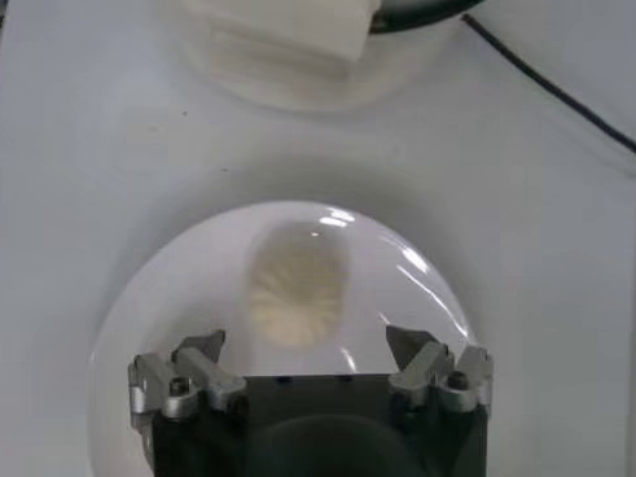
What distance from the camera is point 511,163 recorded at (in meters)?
0.410

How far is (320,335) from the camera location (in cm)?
36.0

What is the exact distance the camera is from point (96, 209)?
345mm

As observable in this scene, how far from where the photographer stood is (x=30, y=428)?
31.7 centimetres

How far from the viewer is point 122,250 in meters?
0.345

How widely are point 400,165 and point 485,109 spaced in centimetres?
10.1

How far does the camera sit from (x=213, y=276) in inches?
13.48

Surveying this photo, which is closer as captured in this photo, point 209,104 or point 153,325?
point 153,325

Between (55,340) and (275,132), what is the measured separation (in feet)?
0.823

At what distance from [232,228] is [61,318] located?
15.6 centimetres

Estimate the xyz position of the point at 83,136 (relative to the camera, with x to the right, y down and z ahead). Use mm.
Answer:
(-198, -86, 350)

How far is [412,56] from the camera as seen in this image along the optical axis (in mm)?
405

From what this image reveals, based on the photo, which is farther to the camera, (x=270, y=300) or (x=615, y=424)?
(x=615, y=424)

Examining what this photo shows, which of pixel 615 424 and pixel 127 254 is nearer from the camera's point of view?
pixel 127 254

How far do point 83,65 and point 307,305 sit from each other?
28.1 centimetres

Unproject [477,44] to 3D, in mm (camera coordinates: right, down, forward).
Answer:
(152, -185, 418)

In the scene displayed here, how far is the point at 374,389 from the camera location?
16.0 centimetres

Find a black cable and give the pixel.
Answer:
[565, 95]
